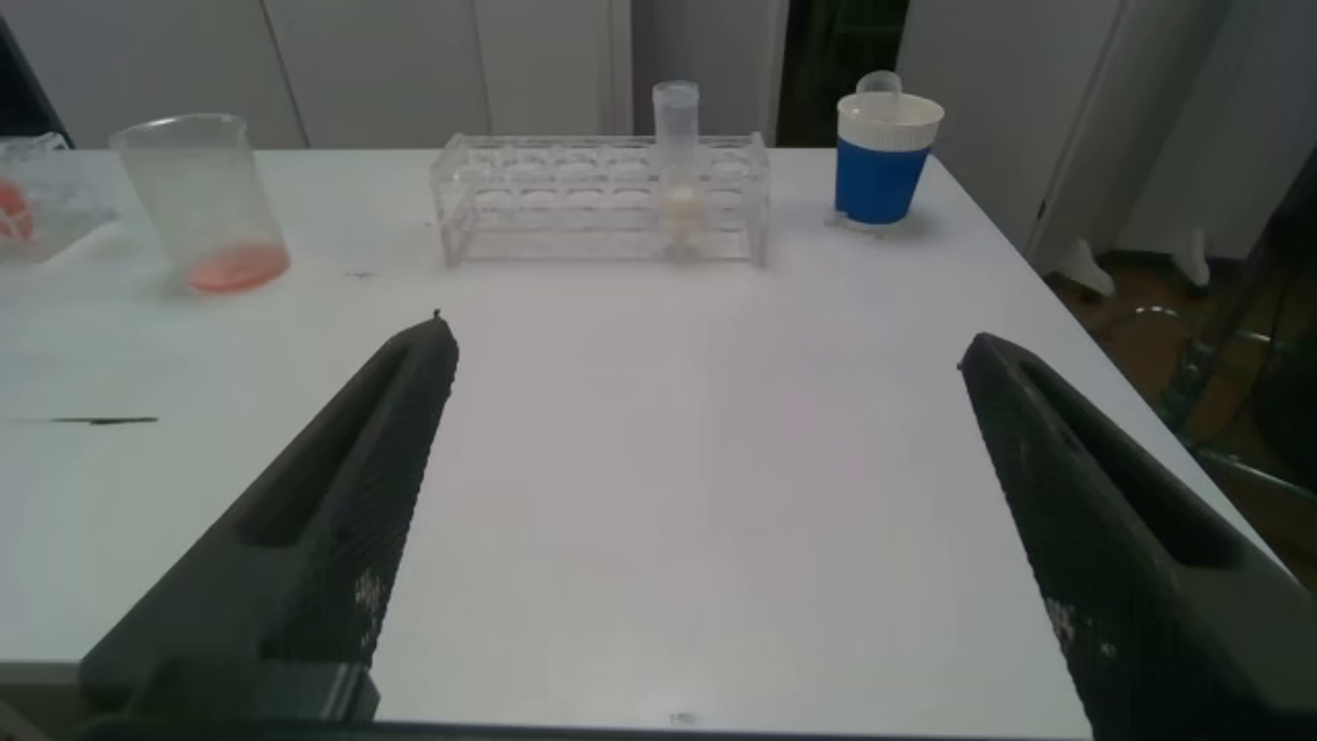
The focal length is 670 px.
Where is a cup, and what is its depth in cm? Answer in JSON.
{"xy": [890, 120], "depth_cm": 50.3}
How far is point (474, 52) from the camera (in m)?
1.303
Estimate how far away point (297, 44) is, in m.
1.293
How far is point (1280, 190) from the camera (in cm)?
167.0
